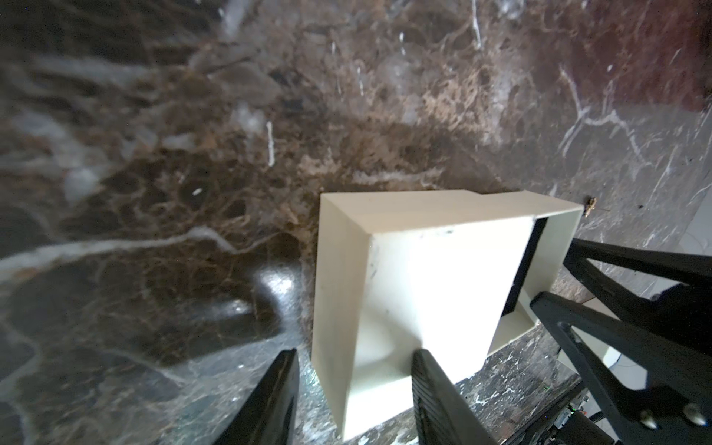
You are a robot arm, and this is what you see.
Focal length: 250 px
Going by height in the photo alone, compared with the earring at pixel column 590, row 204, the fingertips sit lower.
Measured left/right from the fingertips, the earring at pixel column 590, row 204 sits 20 centimetres right.
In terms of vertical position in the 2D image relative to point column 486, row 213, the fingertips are further down.
